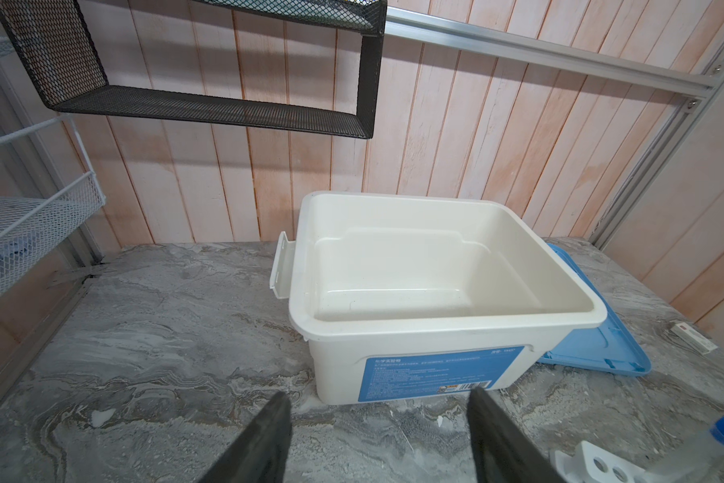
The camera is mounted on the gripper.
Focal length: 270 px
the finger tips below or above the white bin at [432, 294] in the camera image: Below.
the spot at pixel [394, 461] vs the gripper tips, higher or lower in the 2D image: Lower.
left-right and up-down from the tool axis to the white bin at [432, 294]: 10.7 centimeters right, 20.8 centimeters down.
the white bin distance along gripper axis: 35.1 centimeters.
